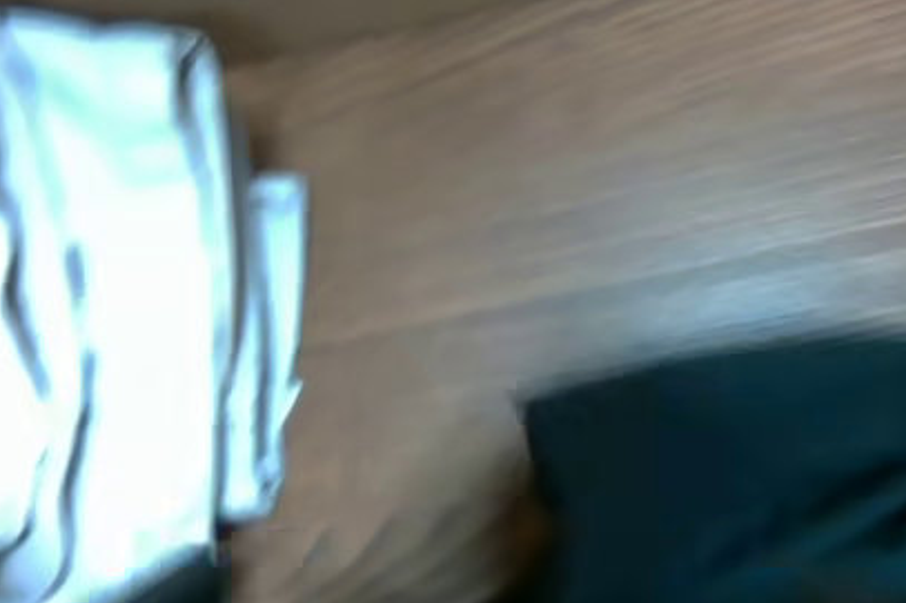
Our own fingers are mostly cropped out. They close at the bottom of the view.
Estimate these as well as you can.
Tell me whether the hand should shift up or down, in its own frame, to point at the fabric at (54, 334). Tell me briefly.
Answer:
It's down.
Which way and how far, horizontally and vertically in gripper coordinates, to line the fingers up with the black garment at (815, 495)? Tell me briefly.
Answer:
The gripper should go 123 millimetres right and 120 millimetres down.
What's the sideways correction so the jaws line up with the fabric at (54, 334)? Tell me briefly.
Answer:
My estimate is 184 millimetres left.
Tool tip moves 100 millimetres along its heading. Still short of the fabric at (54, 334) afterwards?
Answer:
Yep
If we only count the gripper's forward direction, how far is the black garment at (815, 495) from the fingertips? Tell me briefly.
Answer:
Roughly 167 millimetres ahead of the tips.
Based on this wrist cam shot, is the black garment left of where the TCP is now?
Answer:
Nope
